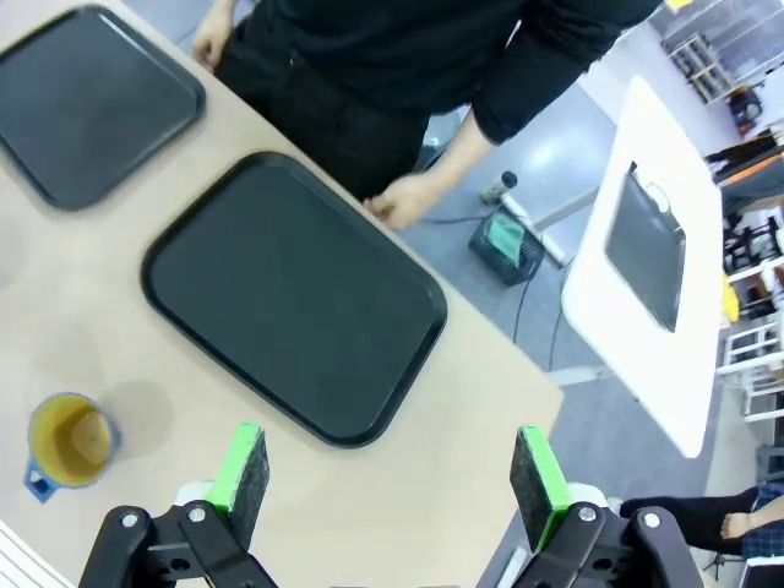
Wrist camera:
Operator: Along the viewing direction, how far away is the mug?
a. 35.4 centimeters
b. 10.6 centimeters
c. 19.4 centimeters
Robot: a
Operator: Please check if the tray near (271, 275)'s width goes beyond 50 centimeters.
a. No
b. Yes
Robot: a
